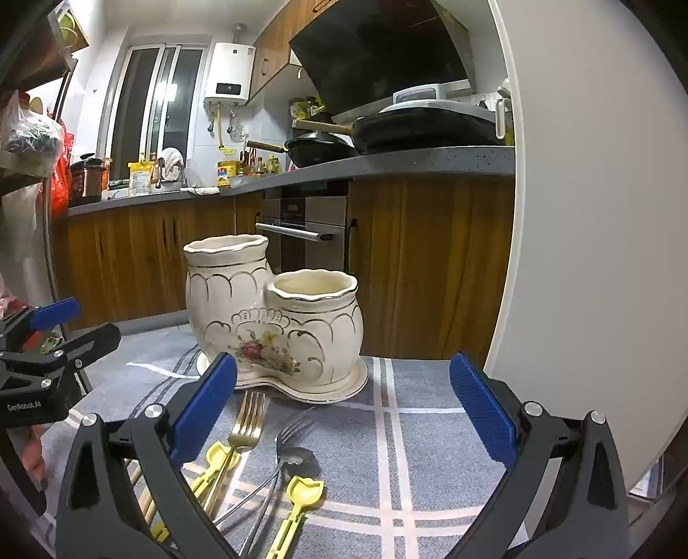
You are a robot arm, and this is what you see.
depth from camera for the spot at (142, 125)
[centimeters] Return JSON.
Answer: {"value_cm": 111}
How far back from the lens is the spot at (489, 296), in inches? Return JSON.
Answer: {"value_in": 15}
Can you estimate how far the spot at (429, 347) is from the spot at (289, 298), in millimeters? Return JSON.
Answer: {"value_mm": 372}
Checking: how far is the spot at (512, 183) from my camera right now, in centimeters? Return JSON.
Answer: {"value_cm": 30}
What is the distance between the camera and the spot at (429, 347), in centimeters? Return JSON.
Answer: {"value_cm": 49}
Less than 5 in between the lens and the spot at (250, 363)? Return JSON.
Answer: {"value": false}
